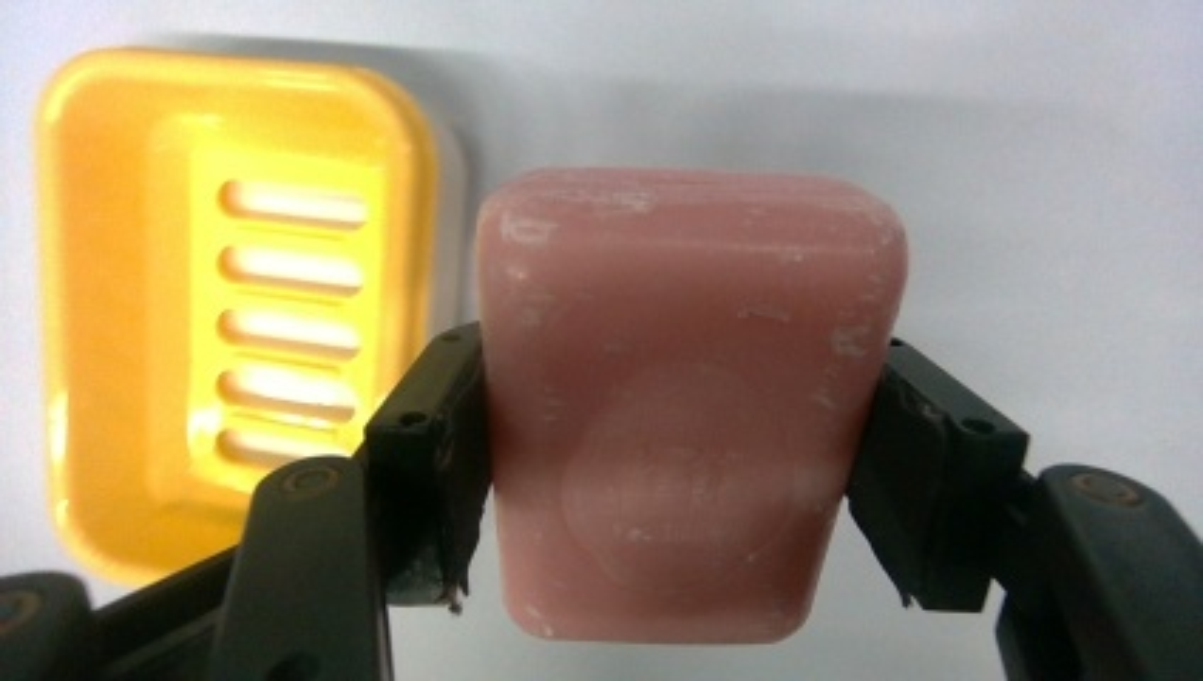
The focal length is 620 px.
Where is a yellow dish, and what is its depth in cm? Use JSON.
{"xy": [239, 171], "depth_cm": 16.0}
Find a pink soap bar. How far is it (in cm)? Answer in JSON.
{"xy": [690, 290], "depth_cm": 6.6}
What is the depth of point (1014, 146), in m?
0.147
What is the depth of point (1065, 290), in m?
0.150
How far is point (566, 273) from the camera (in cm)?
6.6
